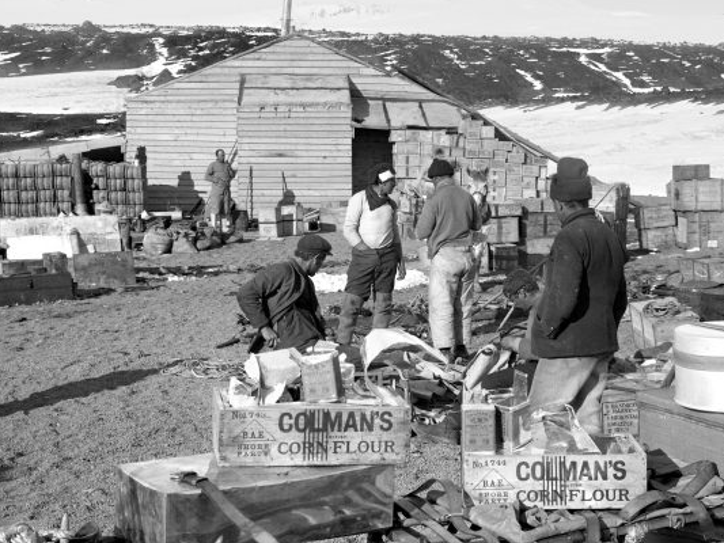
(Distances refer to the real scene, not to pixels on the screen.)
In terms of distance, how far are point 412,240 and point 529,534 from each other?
58.0 feet

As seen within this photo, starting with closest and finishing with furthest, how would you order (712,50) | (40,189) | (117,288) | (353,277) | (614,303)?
(614,303) < (353,277) < (117,288) < (40,189) < (712,50)

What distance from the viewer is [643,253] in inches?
811

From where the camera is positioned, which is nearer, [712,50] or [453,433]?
[453,433]

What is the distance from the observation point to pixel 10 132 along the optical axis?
5024 centimetres

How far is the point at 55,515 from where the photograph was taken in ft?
25.2

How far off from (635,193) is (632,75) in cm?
4127

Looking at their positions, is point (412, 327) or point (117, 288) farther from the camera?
point (117, 288)

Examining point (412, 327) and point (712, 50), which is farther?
point (712, 50)

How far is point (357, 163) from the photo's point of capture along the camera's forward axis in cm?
2794

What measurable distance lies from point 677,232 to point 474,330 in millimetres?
8356

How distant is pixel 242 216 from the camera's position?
87.0 ft

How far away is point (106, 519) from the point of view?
24.7 feet

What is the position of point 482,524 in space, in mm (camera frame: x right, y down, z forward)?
(496, 1040, 5130)

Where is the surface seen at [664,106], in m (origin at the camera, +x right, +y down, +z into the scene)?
(10.34, -5.63, 43.09)

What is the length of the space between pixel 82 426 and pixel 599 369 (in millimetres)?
4849

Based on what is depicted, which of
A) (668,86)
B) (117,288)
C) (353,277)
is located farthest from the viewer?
(668,86)

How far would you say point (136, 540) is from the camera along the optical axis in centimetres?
494

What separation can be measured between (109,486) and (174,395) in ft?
9.07

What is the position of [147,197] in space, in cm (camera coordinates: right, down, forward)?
(-474, -163, 2785)

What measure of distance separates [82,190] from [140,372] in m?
14.6

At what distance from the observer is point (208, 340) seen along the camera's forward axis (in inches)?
539

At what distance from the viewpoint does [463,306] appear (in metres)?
11.5
